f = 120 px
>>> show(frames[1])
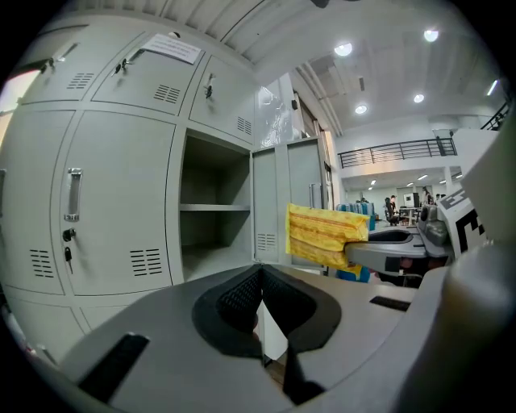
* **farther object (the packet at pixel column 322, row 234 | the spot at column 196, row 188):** the spot at column 196, row 188
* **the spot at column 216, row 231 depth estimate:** 0.74 metres
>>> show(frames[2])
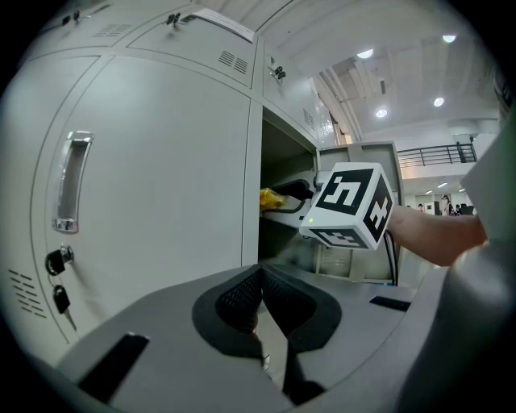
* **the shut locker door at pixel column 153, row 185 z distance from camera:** 0.10 metres
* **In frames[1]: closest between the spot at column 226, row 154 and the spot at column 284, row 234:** the spot at column 284, row 234
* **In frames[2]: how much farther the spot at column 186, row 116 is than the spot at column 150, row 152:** 0.02 metres
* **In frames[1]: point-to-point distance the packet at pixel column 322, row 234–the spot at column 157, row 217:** 0.33 metres
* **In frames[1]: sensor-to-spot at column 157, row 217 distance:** 0.23 metres
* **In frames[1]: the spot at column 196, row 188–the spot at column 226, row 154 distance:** 0.32 metres
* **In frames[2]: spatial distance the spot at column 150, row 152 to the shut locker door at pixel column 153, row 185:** 0.04 metres
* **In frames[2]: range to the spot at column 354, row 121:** 3.88 metres
